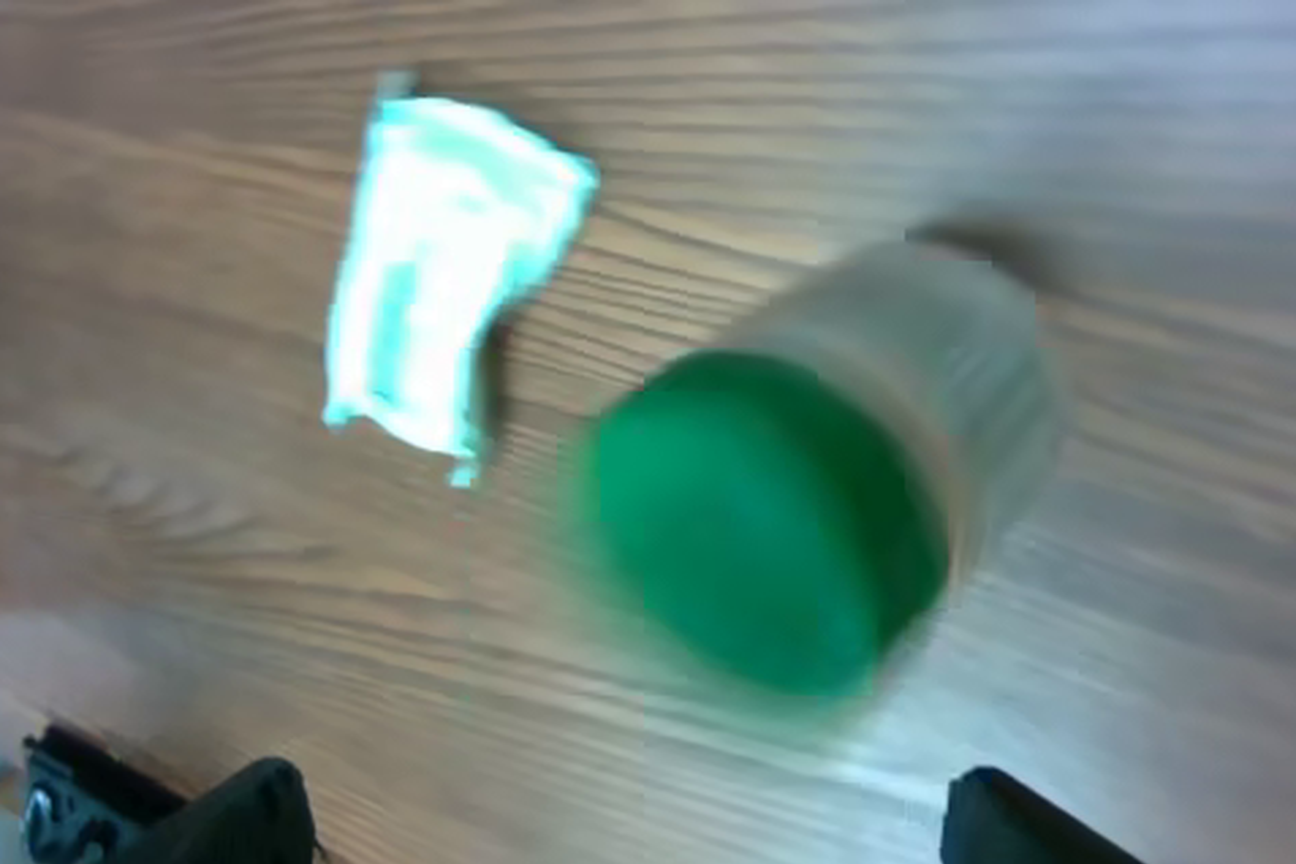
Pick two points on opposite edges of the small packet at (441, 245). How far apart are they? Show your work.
Physical size: about 11.8 cm
Edge pixels: (370, 417), (498, 111)
Size in pixels = sqrt((498 - 370)^2 + (417 - 111)^2) = 332 px
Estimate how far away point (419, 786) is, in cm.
41.3
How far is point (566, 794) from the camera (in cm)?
37.1
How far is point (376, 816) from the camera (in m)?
0.43
